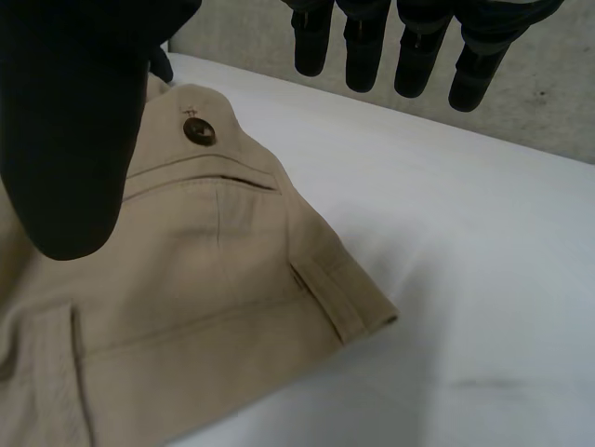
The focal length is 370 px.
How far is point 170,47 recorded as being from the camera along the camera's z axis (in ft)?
2.903
